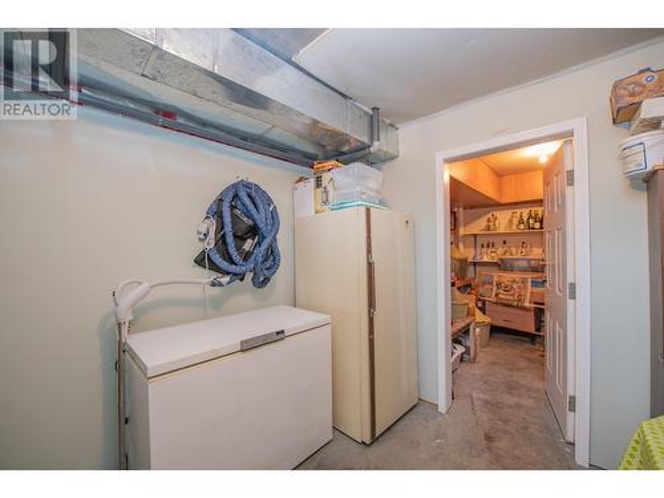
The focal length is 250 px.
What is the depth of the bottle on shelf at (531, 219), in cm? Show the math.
Edge pixels: (530, 209), (530, 229)
Physical size ≈ 30.4 cm
Size in pixels = 229 - 209 = 20 px
Depth = focal length * physical size / size in pixels = 250 * 30.4 / 20 = 380.0 cm
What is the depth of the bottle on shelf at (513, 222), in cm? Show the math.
Edge pixels: (514, 210), (512, 231)
Physical size ≈ 32.8 cm
Size in pixels = sqrt((514 - 512)^2 + (231 - 210)^2) = 21 px
Depth = focal length * physical size / size in pixels = 250 * 32.8 / 21 = 390.5 cm
